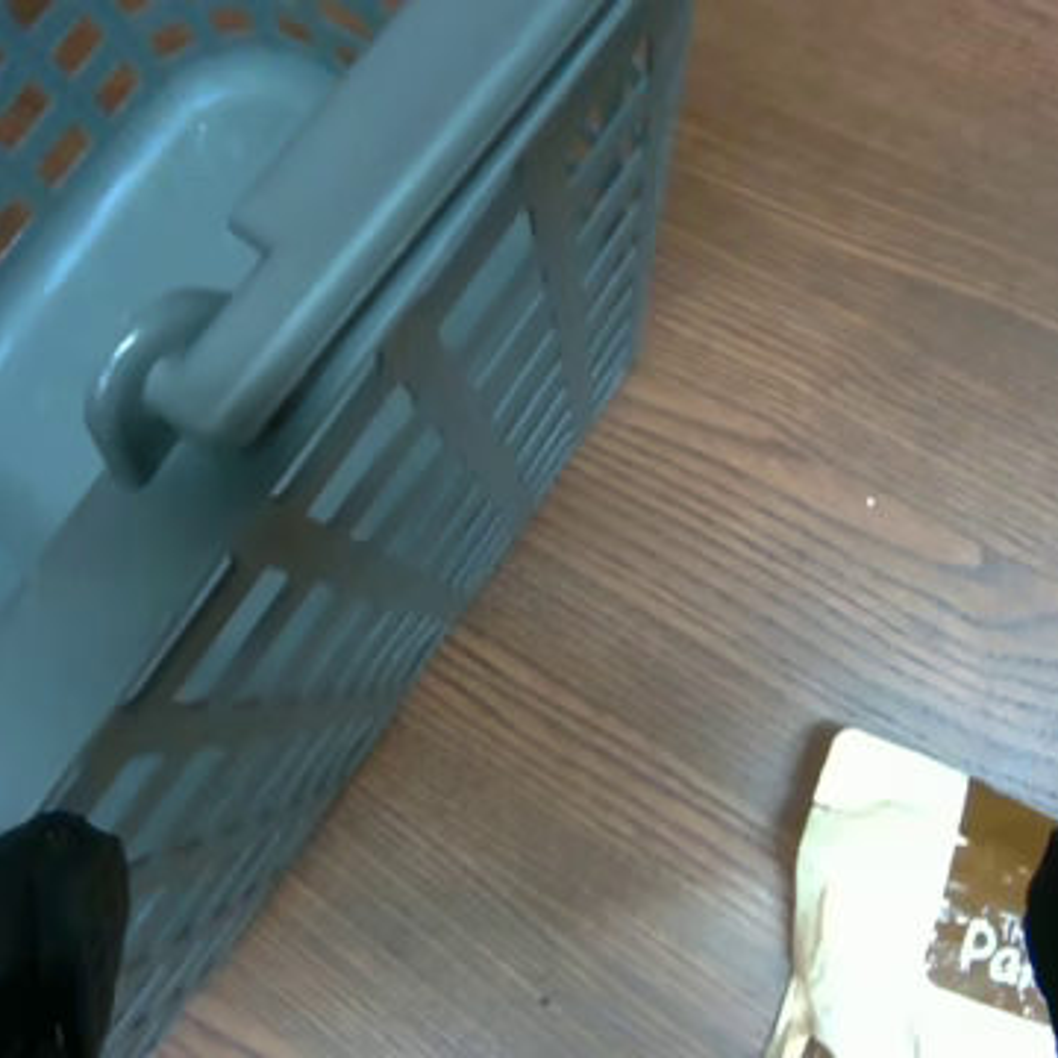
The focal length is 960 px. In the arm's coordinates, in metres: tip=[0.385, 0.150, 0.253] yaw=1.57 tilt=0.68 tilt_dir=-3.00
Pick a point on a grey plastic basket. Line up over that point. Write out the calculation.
Grey plastic basket: at (101, 177)
Where the gripper would land: (639, 779)
Offset right in the image ≈ -0.217 m
Offset up in the image ≈ 0.237 m
Image right, in the arm's axes = (cos(yaw), sin(yaw)) = (cos(1.57), sin(1.57)) = (0.001, 1.000)
Image up, in the arm's axes = (-sin(yaw), cos(yaw)) = (-1.000, 0.001)
Move = offset right × image right + offset up × image up = -0.217 × (0.001, 1.000) + 0.237 × (-1.000, 0.001) = (-0.237, -0.217) m
Goal = tip + move = (0.385, 0.150) + (-0.237, -0.217) = (0.148, -0.067) m
Distance to move = √((-0.237)² + (-0.217)²) = 0.321 m
Lined up to begin with (within 0.02 m)? 0.321 ≥ 0.02, so no
